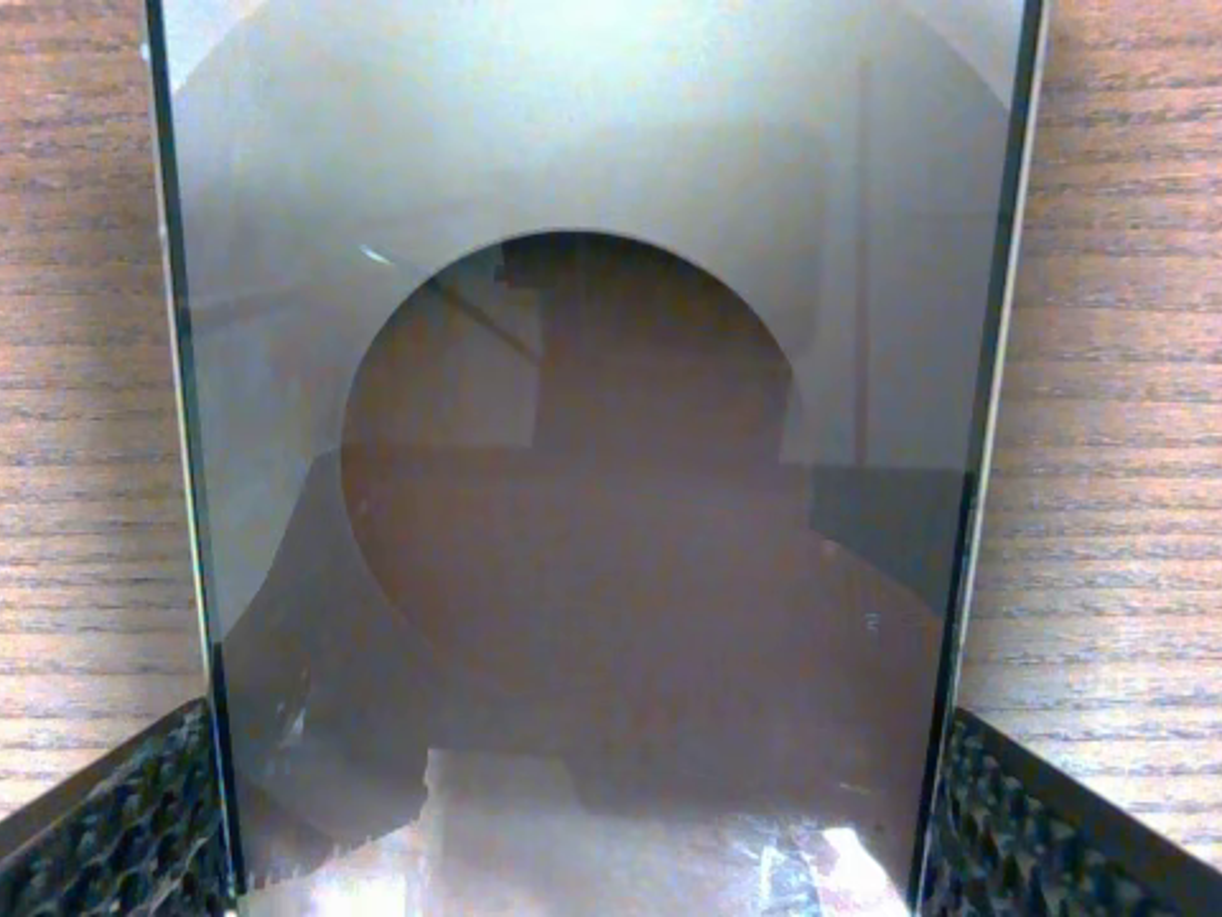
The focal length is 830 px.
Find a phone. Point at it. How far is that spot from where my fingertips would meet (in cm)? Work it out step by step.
Where the fingertips would meet: at (593, 752), depth ≈ 9.5 cm
Phone: at (591, 240), depth ≈ 7.9 cm
Ahead = object depth − fingertip depth = 7.9 − 9.5 = -1.6 cm
Right of the fingertips ≈ 0.0 cm
Down from the fingertips ≈ -5.5 cm
Total distance = √(ahead² + right² + down²) = √((-1.6)² + 0.0² + (-5.5)²) = 5.7 cm
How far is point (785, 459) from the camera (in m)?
0.084
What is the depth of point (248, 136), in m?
0.076
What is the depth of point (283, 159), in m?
0.077
